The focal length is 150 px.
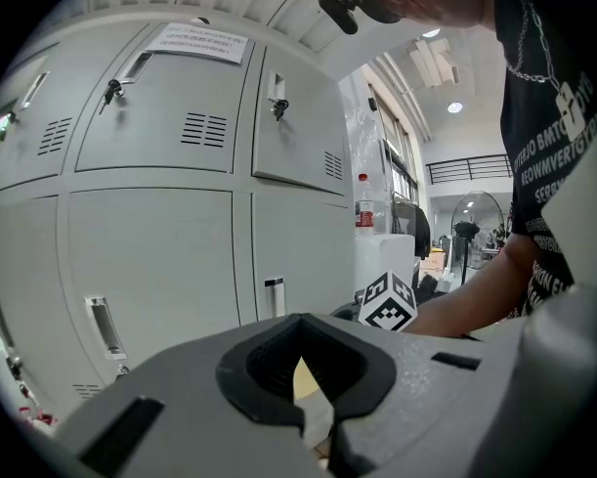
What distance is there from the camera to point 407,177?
3350mm

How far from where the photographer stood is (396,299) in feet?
0.574

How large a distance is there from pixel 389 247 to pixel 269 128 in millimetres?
459

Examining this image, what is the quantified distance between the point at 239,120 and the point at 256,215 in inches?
7.01

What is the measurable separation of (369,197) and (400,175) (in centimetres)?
347.0

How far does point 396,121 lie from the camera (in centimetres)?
343.5

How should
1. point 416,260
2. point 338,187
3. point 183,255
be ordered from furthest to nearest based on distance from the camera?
point 416,260, point 338,187, point 183,255

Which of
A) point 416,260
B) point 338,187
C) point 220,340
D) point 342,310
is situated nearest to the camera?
point 220,340

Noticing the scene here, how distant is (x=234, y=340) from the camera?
67 mm

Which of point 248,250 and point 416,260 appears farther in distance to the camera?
point 416,260

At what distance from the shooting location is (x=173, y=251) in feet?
0.554

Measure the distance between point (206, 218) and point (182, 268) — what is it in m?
0.081

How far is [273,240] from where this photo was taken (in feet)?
0.859

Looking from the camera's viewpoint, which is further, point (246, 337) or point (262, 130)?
point (262, 130)

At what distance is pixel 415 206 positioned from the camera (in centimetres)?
156.3

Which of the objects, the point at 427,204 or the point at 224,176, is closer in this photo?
the point at 224,176

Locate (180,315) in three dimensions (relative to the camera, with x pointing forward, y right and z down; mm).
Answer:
(170, -176, 113)

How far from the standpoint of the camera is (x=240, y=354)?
0.055 m

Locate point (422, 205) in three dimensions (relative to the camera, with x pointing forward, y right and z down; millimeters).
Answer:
(3952, 4042, -1103)

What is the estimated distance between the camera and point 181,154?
168 millimetres

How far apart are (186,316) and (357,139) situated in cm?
81.1

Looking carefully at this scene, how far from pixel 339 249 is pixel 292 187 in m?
0.196

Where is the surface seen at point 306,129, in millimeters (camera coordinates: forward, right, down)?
(292, 18, -249)
